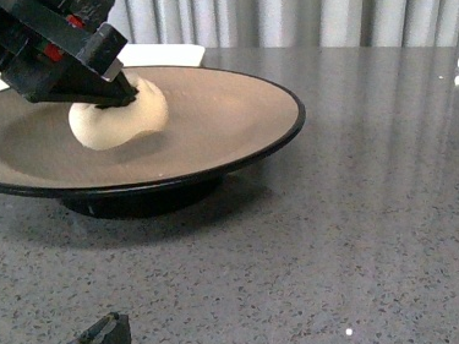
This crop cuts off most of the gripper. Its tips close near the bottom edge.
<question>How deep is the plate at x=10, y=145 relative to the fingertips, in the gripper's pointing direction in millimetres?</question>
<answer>219</answer>
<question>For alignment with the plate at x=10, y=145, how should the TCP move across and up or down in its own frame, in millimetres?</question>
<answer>left by 182; down by 46</answer>
